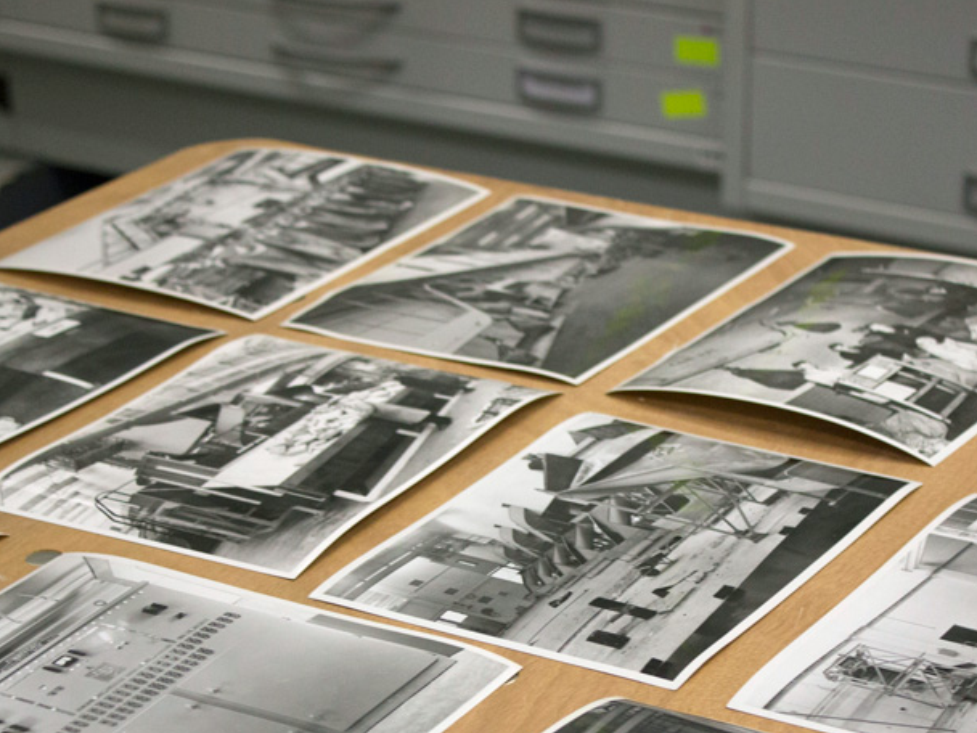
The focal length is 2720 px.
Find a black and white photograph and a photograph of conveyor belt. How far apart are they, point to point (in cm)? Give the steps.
Black and white photograph: at (167, 696), depth ~ 121.8 cm
Photograph of conveyor belt: at (617, 548), depth ~ 132.1 cm
Difference in the image plane ~ 21.7 cm
Depth difference = 132.1 - 121.8 = 10.3 cm
Total distance = sqrt(difference in the image plane**2 + depth difference**2) = sqrt(21.7**2 + 10.3**2) = 24.0 cm
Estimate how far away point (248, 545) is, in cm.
133.7
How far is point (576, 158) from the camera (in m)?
2.804
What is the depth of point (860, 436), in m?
1.422
